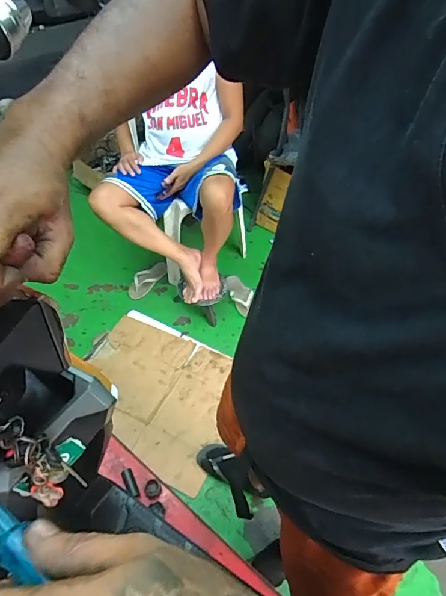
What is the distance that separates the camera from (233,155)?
5.128ft

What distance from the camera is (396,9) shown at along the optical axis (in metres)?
0.21

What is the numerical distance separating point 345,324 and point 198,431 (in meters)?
1.20

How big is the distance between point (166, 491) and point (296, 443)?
0.93 metres

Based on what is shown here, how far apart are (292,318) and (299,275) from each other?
3.7cm

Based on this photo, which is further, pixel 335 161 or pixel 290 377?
pixel 290 377

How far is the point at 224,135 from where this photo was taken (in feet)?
4.88

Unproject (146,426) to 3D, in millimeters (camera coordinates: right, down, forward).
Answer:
(-266, 446, 1358)

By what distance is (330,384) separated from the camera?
29.0cm

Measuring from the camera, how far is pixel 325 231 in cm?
26.0

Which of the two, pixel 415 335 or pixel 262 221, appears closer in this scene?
pixel 415 335

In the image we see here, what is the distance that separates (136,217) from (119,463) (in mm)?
858

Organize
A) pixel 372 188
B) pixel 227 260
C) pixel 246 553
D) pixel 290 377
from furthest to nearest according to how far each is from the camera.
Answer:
pixel 227 260, pixel 246 553, pixel 290 377, pixel 372 188

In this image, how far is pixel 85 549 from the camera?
0.19m

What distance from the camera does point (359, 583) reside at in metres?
0.48

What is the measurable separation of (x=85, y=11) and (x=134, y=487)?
224.4 cm

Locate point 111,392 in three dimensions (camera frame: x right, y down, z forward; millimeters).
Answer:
(-137, 115, 479)

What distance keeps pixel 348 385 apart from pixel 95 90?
11.74 inches

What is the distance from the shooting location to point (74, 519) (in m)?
0.78

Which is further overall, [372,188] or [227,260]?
[227,260]

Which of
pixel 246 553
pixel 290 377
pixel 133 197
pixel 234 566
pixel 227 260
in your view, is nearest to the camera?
pixel 290 377

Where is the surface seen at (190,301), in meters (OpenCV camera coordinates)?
(-0.132, 0.013, 1.573)

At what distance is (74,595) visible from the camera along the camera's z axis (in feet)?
0.50
